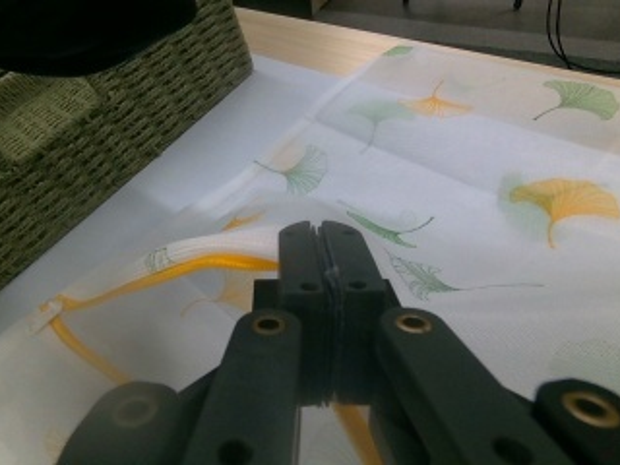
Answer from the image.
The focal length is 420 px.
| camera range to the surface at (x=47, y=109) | 0.30 metres |
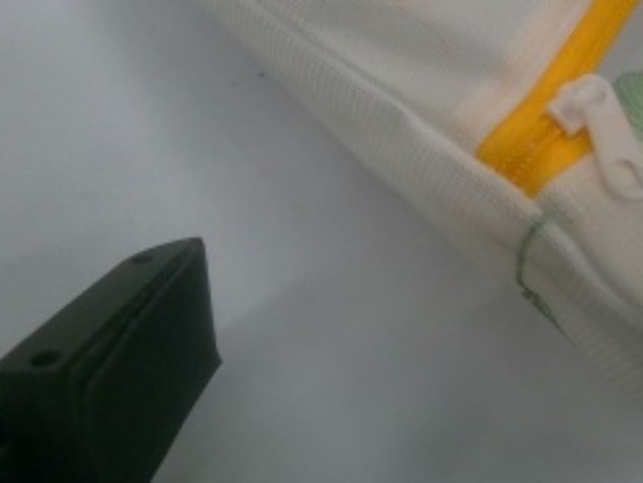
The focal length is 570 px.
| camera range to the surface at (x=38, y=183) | 0.14 metres |
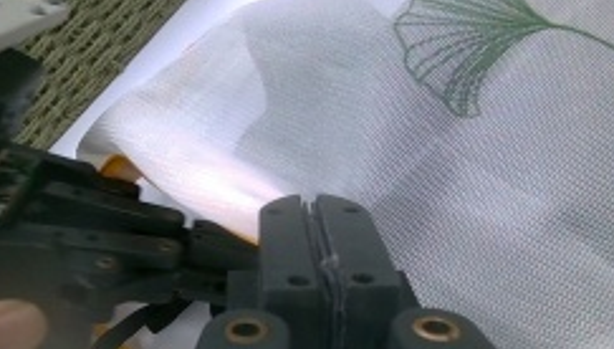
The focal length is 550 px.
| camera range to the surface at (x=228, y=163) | 0.18 metres |
